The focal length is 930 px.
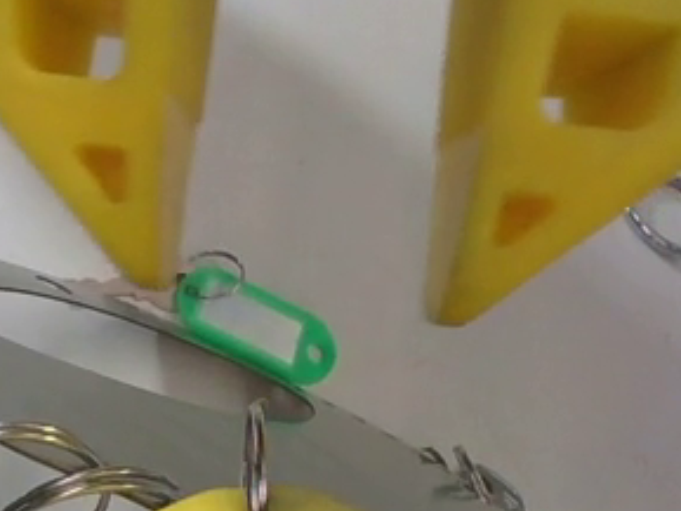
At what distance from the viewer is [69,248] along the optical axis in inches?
9.58

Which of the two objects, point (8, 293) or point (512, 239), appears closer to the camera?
point (512, 239)

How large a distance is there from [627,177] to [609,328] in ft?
0.803

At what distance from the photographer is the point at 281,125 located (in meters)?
0.303

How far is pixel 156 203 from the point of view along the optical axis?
8.9 centimetres

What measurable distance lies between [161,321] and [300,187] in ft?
0.234

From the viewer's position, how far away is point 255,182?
0.936 feet

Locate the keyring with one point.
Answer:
(90,326)

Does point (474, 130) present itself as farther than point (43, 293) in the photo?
No

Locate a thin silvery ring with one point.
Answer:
(253,455)

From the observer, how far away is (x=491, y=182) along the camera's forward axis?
0.290 feet

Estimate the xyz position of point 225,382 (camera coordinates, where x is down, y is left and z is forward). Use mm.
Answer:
(34, 31, 246)

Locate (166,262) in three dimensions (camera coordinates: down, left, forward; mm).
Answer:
(1, 18, 96)

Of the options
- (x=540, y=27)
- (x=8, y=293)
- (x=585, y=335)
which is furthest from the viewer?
(x=585, y=335)

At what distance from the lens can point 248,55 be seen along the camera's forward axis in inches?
12.33

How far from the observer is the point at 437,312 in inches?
3.89

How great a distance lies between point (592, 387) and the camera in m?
0.305

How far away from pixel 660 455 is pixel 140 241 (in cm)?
25.3

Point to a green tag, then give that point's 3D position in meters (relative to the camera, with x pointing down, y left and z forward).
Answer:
(258, 326), at (0.019, 0.023, 0.258)

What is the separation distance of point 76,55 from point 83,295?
152 millimetres
